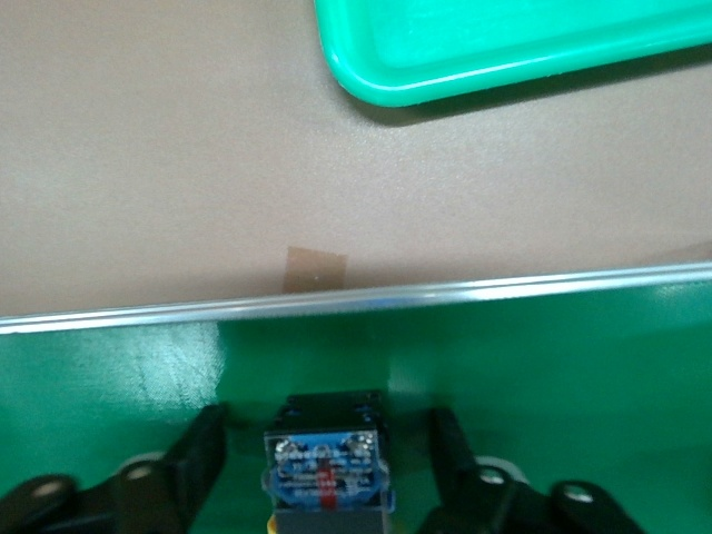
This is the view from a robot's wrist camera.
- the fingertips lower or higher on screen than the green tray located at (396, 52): lower
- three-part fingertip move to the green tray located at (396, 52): right: 1.1 inches / up: 6.0 inches / forward: 1.9 inches
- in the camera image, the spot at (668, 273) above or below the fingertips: above
